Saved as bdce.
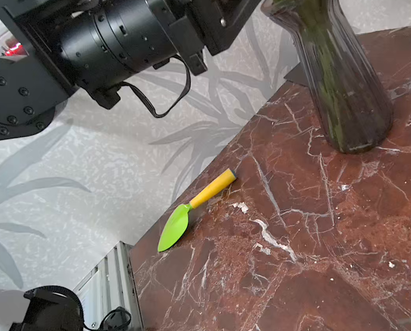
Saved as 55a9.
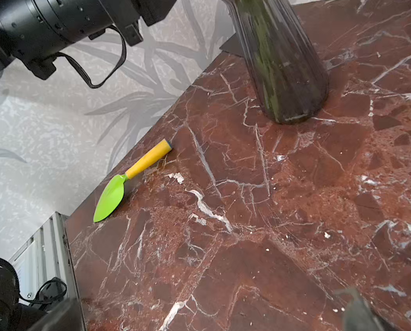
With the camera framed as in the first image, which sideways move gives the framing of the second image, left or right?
right
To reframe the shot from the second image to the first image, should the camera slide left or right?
left
